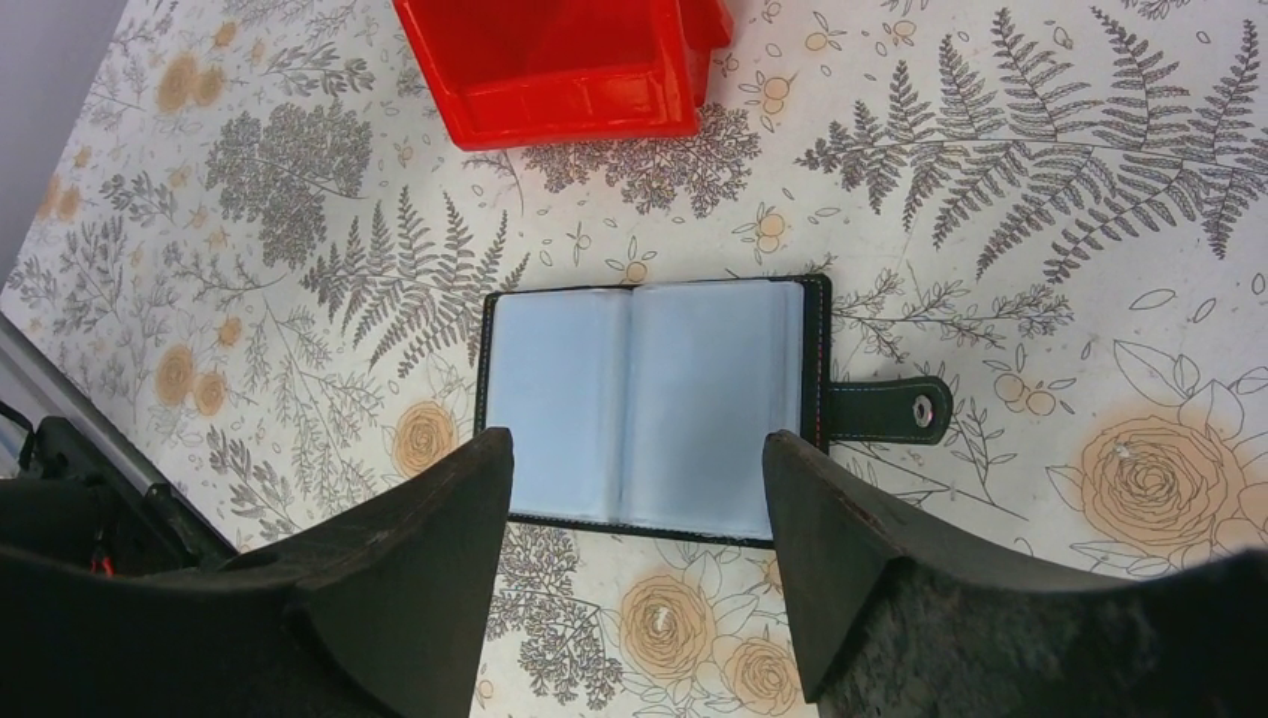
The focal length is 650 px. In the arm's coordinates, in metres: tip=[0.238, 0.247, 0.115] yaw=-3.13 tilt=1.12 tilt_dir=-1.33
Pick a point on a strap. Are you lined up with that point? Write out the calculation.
Strap: pixel (896, 412)
Going straight down, the gripper lands at: (761, 465)
Error right in the image ≈ 0.049 m
Error up in the image ≈ 0.016 m
Image right, in the arm's axes = (cos(yaw), sin(yaw)) = (cos(-3.13), sin(-3.13)) = (-1.000, -0.012)
Image up, in the arm's axes = (-sin(yaw), cos(yaw)) = (0.012, -1.000)
Move = error right · image right + error up · image up = 0.049 · (-1.000, -0.012) + 0.016 · (0.012, -1.000) = (-0.049, -0.017) m
Target = tip + move = (0.238, 0.247) + (-0.049, -0.017) = (0.189, 0.230) m
Length of the move = √((-0.049)² + (-0.017)²) = 0.052 m
Lined up (within 0.02 m)? 0.052 ≥ 0.02, so no
